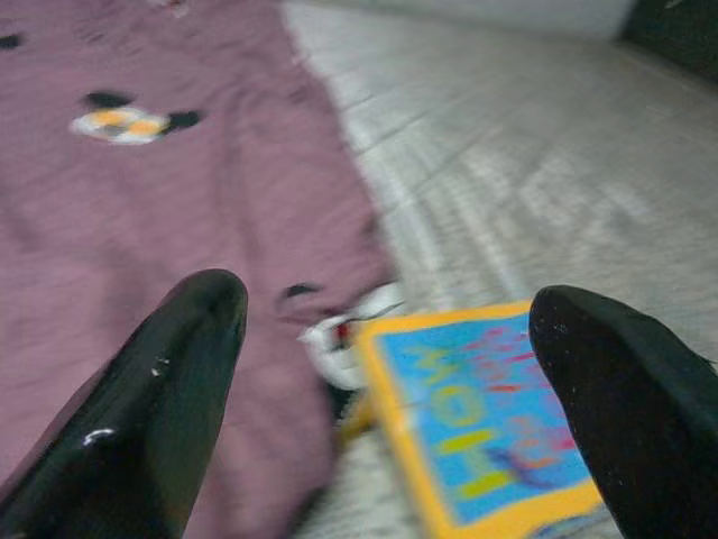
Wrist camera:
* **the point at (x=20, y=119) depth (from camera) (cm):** 48
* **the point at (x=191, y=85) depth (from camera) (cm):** 61
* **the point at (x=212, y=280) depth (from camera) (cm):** 9
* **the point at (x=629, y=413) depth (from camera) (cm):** 7
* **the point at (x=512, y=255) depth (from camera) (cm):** 48
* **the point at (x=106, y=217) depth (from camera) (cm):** 38
